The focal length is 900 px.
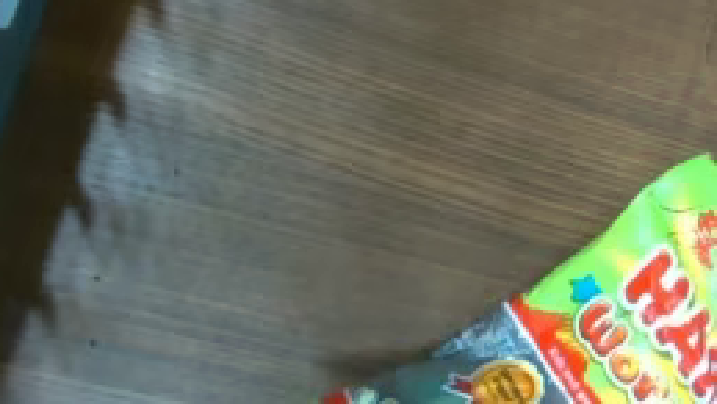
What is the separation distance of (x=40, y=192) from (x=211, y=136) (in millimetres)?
60

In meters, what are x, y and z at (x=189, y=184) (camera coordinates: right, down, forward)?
(-0.056, -0.006, 0.328)

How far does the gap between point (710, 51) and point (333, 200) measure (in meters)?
0.15

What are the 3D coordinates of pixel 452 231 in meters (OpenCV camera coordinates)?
(0.034, 0.010, 0.321)

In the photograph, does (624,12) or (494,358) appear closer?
(494,358)

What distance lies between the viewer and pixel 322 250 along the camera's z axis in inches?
12.73

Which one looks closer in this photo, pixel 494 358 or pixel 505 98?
pixel 494 358

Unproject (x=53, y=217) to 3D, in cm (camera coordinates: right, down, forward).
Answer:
(-10.1, 0.5, 33.0)

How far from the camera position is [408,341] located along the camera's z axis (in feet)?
1.05

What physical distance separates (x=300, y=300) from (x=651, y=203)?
4.96 inches

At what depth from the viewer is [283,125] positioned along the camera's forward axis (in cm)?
32.7

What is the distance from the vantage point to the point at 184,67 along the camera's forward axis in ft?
1.09

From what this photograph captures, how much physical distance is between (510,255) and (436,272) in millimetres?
27

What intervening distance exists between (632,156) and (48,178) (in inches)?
8.02

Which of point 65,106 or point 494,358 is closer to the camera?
point 494,358

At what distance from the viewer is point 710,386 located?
27.8 cm

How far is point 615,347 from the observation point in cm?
28.1

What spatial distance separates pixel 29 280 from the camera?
1.081 feet

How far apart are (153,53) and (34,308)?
0.10 metres

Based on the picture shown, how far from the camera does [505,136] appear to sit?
0.32 meters

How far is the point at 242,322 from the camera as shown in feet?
1.06
